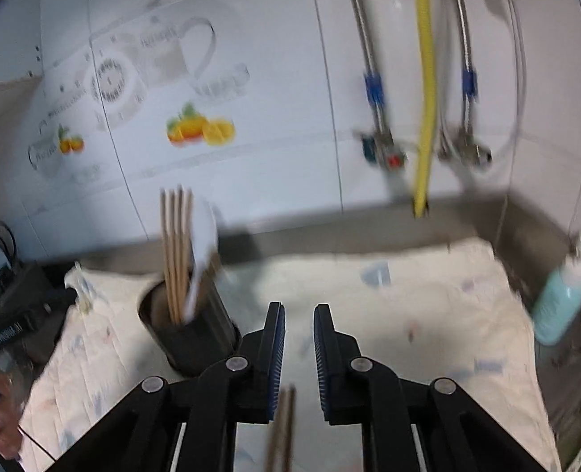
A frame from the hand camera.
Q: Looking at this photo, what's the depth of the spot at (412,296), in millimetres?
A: 366 millimetres.
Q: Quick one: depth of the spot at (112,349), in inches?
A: 14.4 inches.
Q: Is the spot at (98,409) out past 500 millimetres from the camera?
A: No.
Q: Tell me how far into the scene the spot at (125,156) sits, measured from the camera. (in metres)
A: 0.358 metres.
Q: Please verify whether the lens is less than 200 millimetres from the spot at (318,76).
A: No.
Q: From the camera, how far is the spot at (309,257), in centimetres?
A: 42.3 centimetres.
